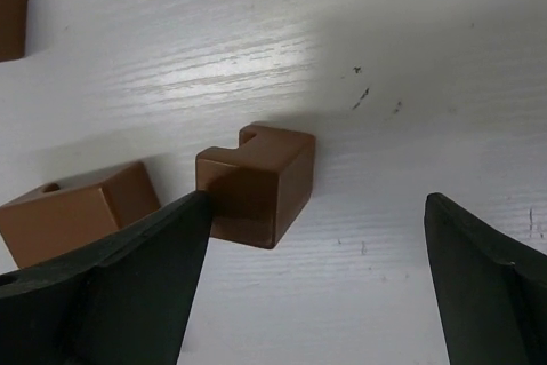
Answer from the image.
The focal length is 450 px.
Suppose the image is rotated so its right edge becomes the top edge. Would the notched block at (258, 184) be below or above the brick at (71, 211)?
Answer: Above
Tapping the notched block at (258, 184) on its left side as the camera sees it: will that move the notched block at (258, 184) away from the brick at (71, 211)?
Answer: Yes
